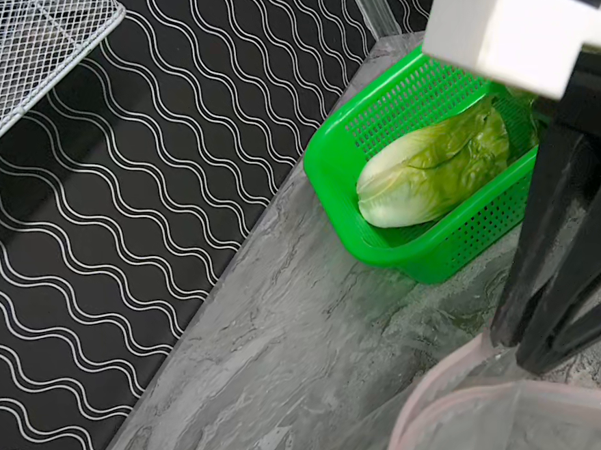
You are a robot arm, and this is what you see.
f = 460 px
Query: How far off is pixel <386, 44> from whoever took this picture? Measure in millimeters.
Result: 872 millimeters
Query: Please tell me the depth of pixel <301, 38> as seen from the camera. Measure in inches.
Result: 31.2 inches
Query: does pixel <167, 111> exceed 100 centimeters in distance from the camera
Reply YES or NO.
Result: NO
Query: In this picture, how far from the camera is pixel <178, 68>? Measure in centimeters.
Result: 66.8 centimeters
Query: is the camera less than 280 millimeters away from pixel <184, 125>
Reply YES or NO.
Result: NO
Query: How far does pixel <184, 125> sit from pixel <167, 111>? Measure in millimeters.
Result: 27 millimeters
